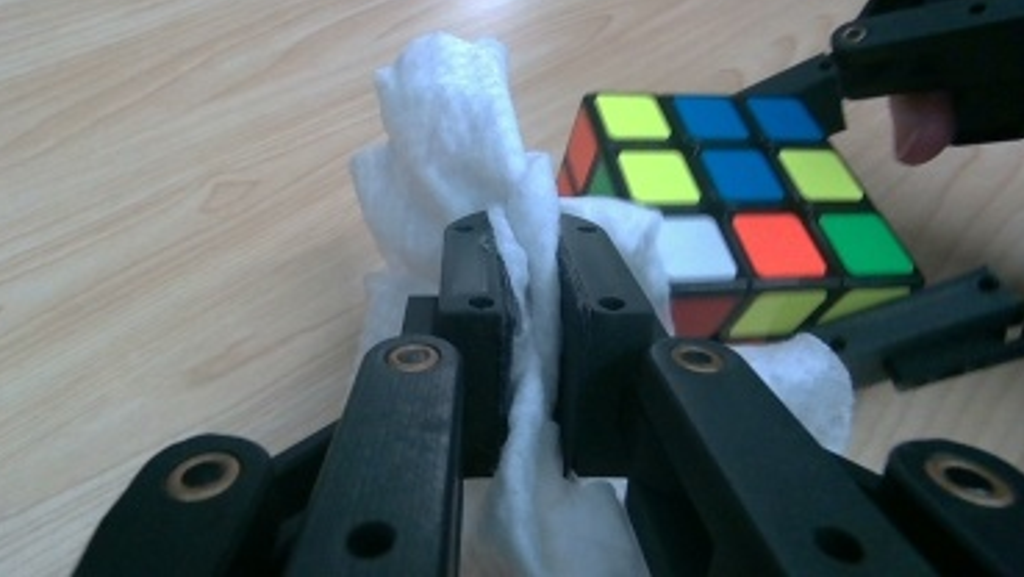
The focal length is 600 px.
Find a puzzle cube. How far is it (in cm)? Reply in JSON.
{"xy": [789, 256], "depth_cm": 11.2}
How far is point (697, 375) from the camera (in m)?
0.07
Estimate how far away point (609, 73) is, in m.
0.27
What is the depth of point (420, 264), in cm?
12.0
